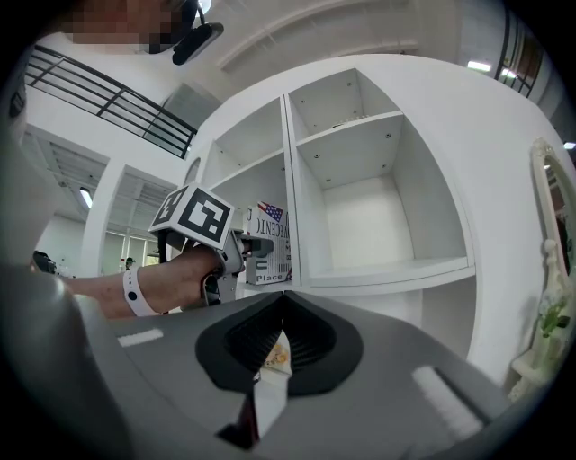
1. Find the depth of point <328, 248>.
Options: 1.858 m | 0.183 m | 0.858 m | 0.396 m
0.396 m
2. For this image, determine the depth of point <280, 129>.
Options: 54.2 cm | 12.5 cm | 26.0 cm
54.2 cm
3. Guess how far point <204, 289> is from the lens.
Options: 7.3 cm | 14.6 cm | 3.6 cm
14.6 cm
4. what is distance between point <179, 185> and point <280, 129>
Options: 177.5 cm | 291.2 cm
177.5 cm
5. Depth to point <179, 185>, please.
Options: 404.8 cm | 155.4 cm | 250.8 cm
155.4 cm
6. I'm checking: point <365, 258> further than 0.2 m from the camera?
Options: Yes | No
Yes
